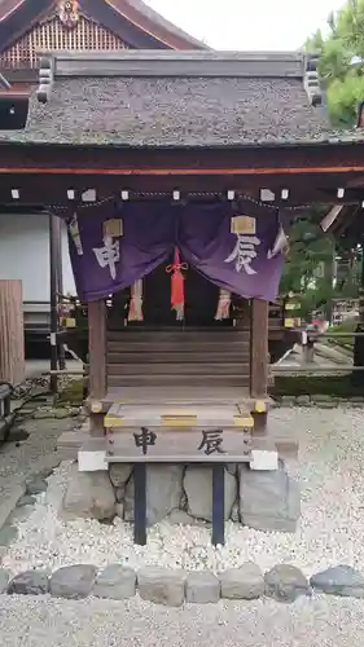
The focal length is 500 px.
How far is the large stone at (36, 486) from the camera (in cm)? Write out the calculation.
Edge pixels: (25, 491), (47, 482)
Actual size: about 26.8 cm
Apparent size = sqrt((47 - 25)^2 + (491 - 482)^2) = 24 px
Depth = focal length * actual size / apparent size = 500 * 26.8 / 24 = 558.3 cm
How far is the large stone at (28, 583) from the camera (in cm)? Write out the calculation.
Edge pixels: (9, 582), (49, 582)
Actual size: about 32.8 cm
Apparent size = 49 - 9 = 40 px
Depth = focal length * actual size / apparent size = 500 * 32.8 / 40 = 410.0 cm
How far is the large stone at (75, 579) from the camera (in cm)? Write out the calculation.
Edge pixels: (49, 581), (94, 581)
Actual size: about 36.5 cm
Apparent size = 94 - 49 = 45 px
Depth = focal length * actual size / apparent size = 500 * 36.5 / 45 = 405.6 cm
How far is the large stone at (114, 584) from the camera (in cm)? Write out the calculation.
Edge pixels: (94, 583), (136, 582)
Actual size: about 34.2 cm
Apparent size = sqrt((136 - 94)^2 + (583 - 582)^2) = 42 px
Depth = focal length * actual size / apparent size = 500 * 34.2 / 42 = 407.1 cm
